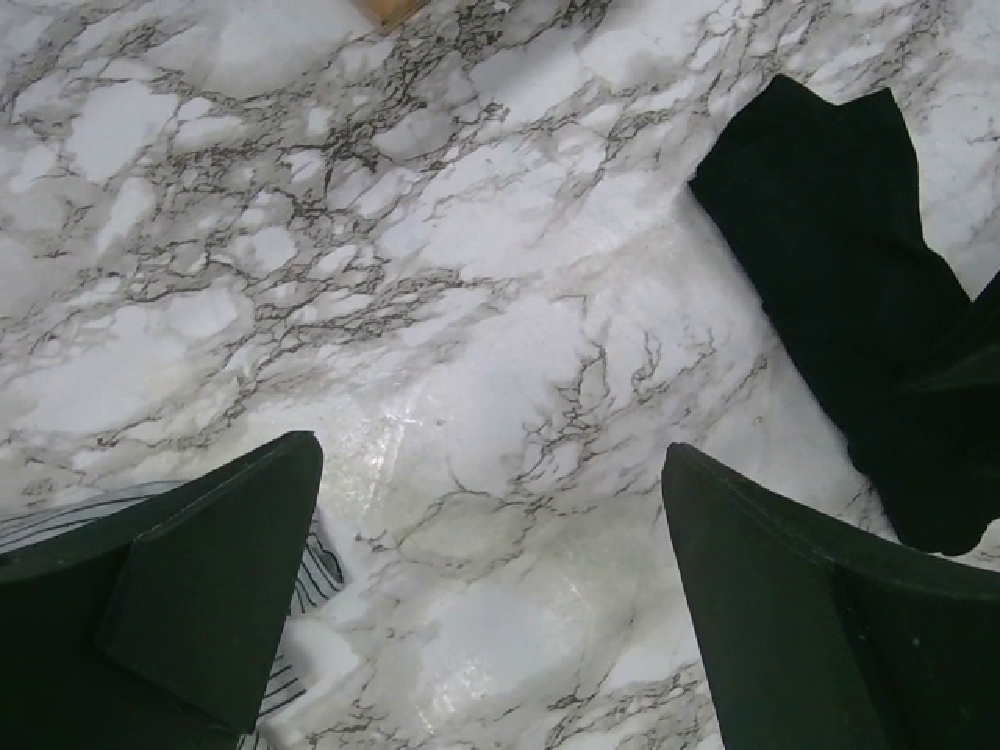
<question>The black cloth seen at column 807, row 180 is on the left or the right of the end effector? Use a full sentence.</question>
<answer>With respect to the fingers, the black cloth seen at column 807, row 180 is located on the right.</answer>
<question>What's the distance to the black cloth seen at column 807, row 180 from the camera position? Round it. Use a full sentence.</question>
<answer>The black cloth seen at column 807, row 180 is at a depth of 11 inches.</answer>
